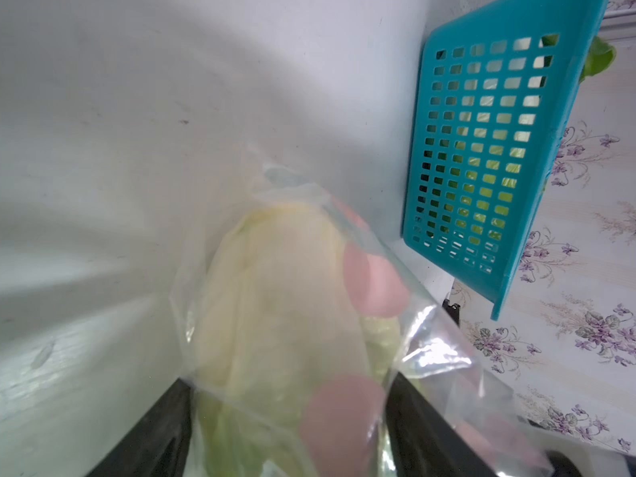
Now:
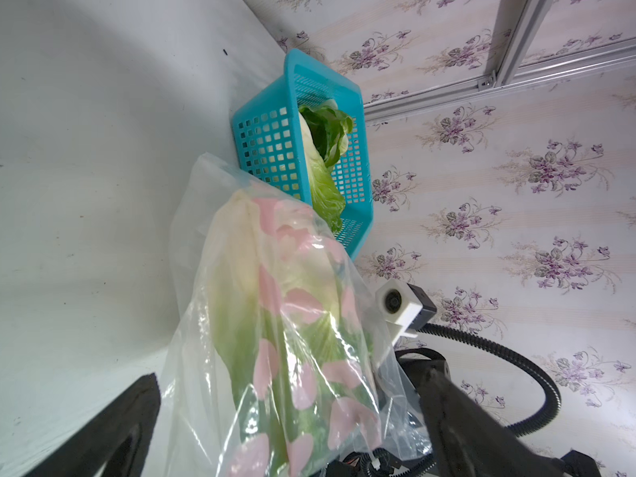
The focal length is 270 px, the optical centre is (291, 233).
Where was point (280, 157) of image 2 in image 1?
[502, 117]
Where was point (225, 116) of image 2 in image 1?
[418, 35]
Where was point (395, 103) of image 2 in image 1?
[633, 18]
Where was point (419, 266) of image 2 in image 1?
[569, 263]
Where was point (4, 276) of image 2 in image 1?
[185, 273]
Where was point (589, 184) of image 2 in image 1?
out of view
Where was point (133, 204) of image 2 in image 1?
[309, 173]
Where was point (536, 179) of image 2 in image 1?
out of view
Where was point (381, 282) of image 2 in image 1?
hidden
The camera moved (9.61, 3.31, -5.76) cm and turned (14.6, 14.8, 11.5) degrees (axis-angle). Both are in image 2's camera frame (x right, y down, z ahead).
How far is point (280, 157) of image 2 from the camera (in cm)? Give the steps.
In image 1: (502, 117)
Lens distortion: small, but non-square pixels can throw off triangulation
Depth: about 30.1 cm
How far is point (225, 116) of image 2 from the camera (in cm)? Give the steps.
In image 1: (418, 35)
Lens distortion: small, but non-square pixels can throw off triangulation
Depth: about 33.2 cm
